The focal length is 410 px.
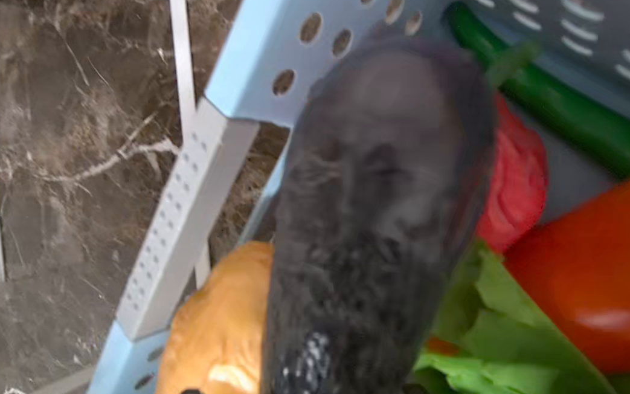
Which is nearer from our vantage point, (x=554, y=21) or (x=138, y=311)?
(x=554, y=21)

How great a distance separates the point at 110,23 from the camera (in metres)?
0.261

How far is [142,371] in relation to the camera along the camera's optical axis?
15.0 centimetres

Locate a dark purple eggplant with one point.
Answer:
(377, 194)

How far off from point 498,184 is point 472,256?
0.057 feet

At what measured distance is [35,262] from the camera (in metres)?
0.348

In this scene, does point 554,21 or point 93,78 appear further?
point 93,78

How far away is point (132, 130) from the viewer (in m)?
0.259

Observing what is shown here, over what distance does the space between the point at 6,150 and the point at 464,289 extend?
41.6 cm

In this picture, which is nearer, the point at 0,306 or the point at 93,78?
the point at 93,78

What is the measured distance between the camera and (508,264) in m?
0.110

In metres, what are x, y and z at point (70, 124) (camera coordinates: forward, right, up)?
(0.298, -0.185, 0.052)

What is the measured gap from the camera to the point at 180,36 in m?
0.225

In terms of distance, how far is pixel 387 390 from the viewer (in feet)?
0.258

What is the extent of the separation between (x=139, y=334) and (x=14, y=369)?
367 mm

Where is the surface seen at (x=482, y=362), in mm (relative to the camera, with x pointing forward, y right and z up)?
(107, 42, -39)

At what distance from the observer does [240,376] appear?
0.118 meters

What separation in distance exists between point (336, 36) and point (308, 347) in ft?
0.252
